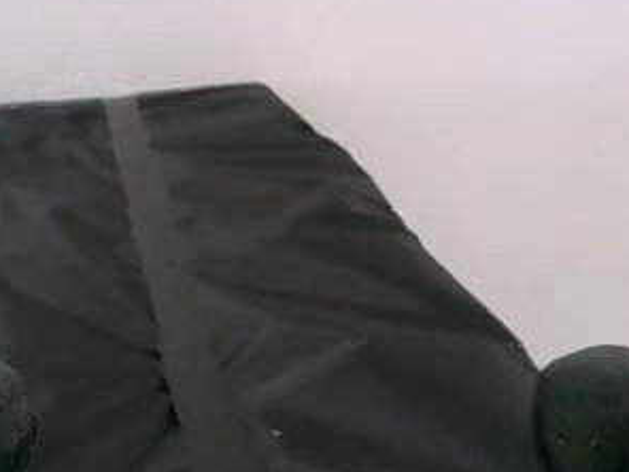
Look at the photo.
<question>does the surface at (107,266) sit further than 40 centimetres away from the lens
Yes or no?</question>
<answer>No.</answer>
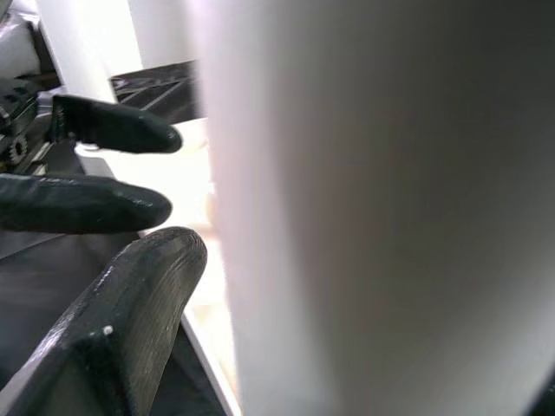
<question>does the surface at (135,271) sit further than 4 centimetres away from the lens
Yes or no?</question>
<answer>Yes.</answer>
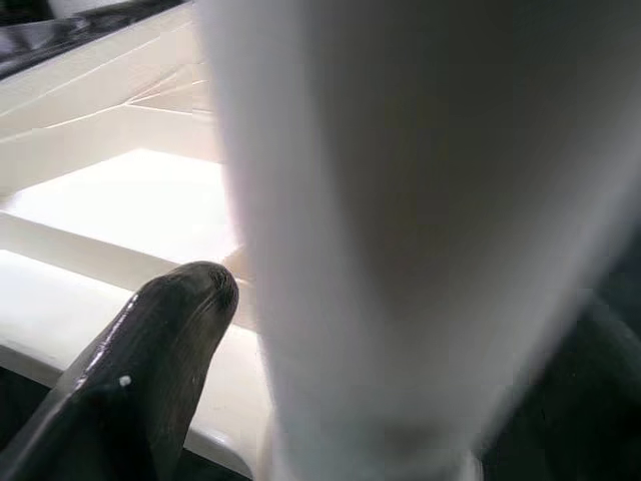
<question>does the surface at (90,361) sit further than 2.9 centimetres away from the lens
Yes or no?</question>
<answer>Yes.</answer>
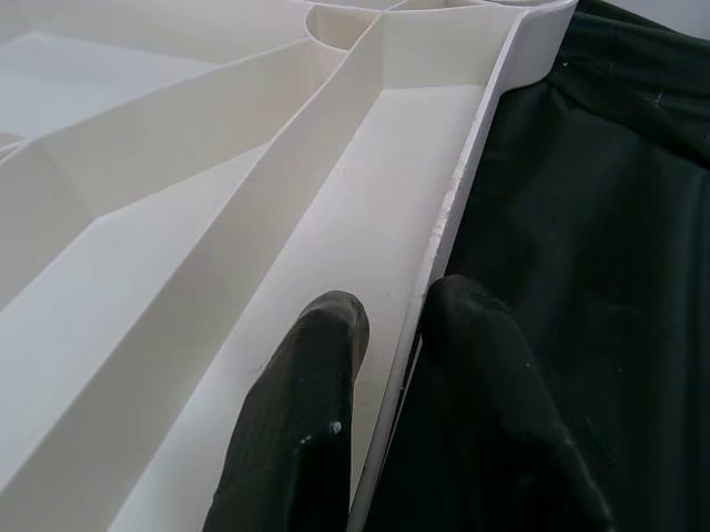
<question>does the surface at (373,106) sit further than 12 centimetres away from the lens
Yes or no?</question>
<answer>Yes.</answer>
